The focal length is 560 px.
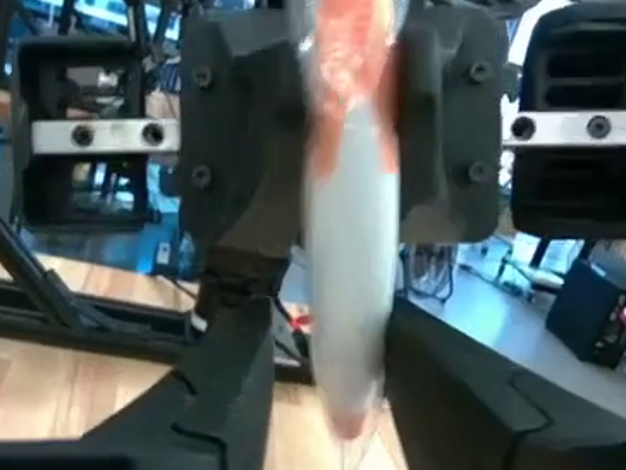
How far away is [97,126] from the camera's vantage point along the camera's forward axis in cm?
15.2

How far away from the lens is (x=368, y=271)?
0.304 feet

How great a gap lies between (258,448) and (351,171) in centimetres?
4.5

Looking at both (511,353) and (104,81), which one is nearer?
(104,81)

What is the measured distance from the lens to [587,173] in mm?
167

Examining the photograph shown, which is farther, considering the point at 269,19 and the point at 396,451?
the point at 396,451

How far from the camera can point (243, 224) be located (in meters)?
0.13

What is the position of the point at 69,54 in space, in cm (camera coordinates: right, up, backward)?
(-7.1, 5.3, -16.0)

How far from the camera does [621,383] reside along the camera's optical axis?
3048 mm

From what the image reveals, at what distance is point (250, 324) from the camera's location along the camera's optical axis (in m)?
0.09

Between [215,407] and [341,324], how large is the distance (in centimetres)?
3.6

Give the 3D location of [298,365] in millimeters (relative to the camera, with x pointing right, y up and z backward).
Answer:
(-15, -129, -557)

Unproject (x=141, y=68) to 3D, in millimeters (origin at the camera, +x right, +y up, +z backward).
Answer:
(-50, 49, -162)

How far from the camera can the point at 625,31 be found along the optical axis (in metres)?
0.15

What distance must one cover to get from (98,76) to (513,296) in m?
4.10

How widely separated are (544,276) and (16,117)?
13.407 feet

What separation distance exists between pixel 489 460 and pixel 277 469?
1.326ft

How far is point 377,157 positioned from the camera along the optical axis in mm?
86

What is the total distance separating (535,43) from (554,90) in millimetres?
14

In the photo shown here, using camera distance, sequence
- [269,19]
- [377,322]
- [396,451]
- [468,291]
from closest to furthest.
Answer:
[377,322], [269,19], [396,451], [468,291]

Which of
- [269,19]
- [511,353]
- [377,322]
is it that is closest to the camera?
[377,322]

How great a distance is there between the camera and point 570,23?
152mm

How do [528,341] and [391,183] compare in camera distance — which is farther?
[528,341]
